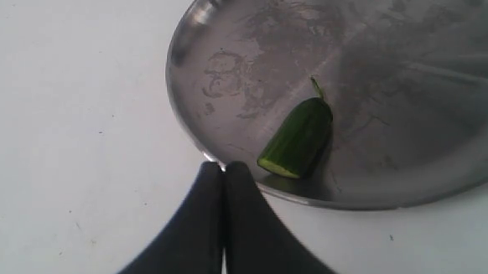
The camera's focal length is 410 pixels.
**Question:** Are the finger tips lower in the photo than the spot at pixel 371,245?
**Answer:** no

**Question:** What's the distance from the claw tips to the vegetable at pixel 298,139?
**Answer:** about 10cm

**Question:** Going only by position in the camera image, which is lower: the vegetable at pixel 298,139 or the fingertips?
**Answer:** the fingertips

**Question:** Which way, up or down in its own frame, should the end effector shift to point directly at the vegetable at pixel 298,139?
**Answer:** down

